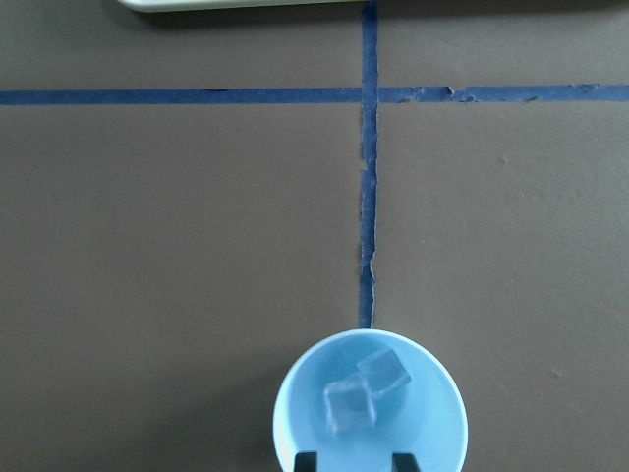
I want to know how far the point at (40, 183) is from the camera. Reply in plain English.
The point at (40, 183) has a depth from the camera of 29cm.
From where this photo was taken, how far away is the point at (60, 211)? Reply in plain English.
The depth of the point at (60, 211) is 29cm.
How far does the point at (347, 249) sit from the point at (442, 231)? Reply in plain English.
The point at (442, 231) and the point at (347, 249) sit about 6cm from each other.
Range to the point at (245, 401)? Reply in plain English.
Seen from the camera, the point at (245, 401) lies at a depth of 27cm.
